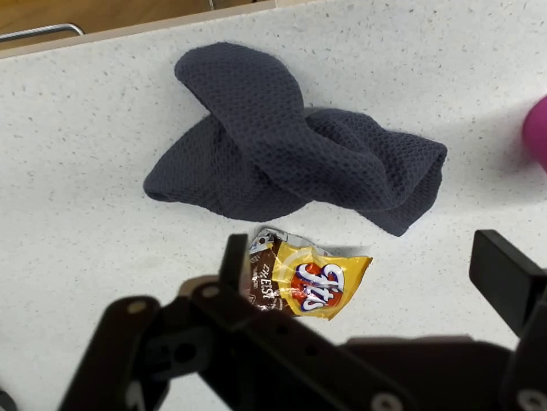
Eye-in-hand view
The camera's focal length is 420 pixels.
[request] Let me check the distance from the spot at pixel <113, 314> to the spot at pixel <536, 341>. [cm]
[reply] 9.8 cm
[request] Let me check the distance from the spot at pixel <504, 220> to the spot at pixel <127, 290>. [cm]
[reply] 38.9 cm
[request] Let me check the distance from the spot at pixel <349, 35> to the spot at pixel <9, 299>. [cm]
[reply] 44.6 cm
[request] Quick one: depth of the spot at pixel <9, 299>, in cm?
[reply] 46.7 cm
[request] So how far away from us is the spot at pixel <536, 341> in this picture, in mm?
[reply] 87 mm
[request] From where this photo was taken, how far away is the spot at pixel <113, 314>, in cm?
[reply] 10.7 cm
